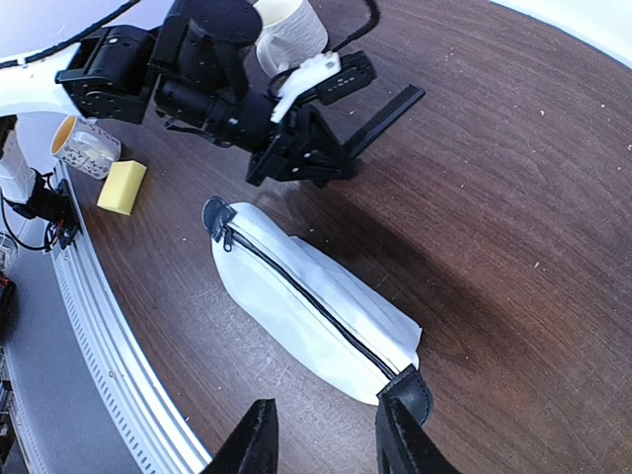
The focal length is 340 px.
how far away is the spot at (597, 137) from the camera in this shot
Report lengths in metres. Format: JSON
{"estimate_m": 0.268}
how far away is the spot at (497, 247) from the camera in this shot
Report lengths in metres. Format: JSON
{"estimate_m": 0.283}
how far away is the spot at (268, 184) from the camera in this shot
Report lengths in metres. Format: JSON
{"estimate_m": 0.394}
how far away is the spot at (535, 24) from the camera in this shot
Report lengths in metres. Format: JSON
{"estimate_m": 0.331}
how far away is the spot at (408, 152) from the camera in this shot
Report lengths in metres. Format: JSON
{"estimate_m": 0.343}
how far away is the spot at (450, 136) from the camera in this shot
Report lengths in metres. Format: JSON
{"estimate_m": 0.331}
